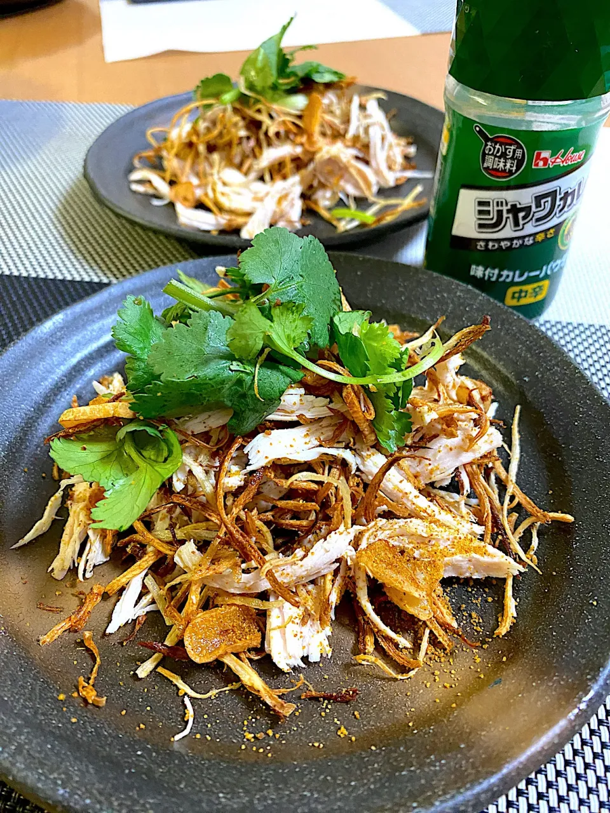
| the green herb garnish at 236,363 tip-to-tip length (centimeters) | 11.8 |
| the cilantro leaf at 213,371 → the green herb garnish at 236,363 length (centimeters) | 0.7 |
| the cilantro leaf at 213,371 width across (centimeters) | 4.1 |
